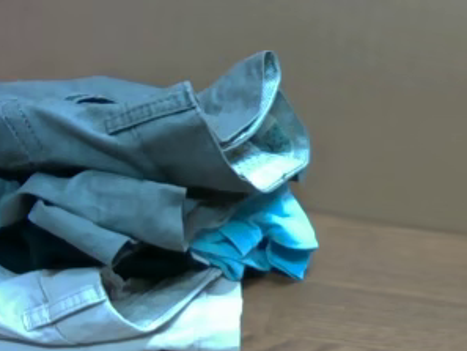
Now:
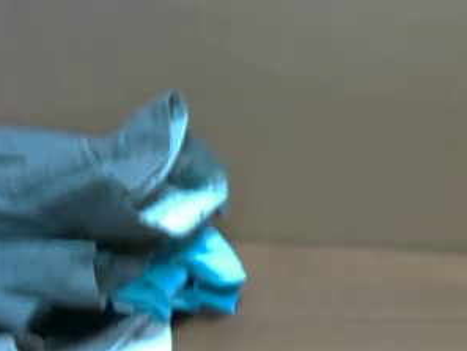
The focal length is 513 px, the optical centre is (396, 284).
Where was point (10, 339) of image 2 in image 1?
[96, 275]
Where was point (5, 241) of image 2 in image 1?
[103, 175]
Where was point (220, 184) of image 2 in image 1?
[302, 151]
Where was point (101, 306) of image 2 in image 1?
[183, 252]
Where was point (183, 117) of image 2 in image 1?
[275, 78]
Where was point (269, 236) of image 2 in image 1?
[341, 211]
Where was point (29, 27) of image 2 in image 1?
out of view
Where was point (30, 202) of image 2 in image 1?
[131, 138]
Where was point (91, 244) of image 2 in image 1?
[182, 189]
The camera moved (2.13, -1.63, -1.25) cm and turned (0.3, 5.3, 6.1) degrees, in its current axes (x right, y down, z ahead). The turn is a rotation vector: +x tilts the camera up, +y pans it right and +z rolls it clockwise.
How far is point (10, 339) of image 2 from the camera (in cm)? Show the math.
In image 1: (96, 275)
Lens distortion: too large to triangulate
Depth by eye ≈ 29.3 cm
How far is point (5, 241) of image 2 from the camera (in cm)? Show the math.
In image 1: (103, 175)
Lens distortion: too large to triangulate
Depth by eye ≈ 28.1 cm
